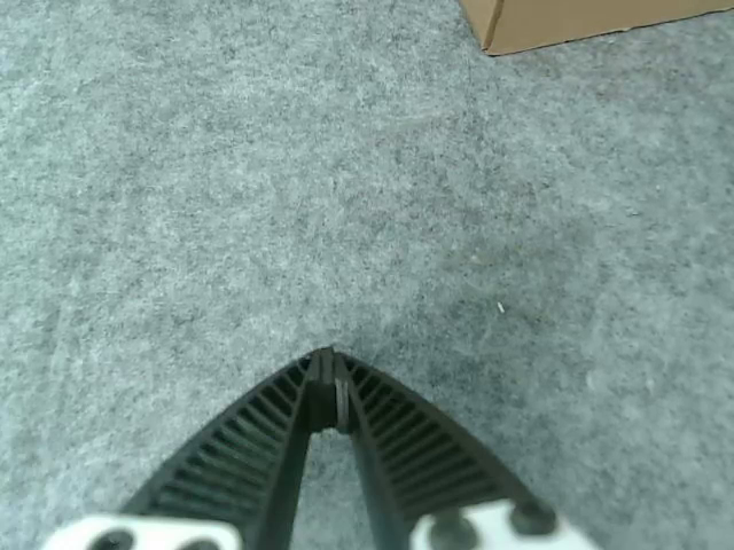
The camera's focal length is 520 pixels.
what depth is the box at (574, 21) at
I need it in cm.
21.9 centimeters from the camera.
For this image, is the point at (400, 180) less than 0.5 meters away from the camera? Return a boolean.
true
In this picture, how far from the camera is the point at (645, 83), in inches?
It's 8.7 inches away.
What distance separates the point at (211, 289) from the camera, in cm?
That's 17.9 centimeters.
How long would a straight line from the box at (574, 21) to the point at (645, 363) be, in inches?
Roughly 5.7 inches in a straight line.
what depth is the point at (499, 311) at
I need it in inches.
I'd estimate 7.1 inches.
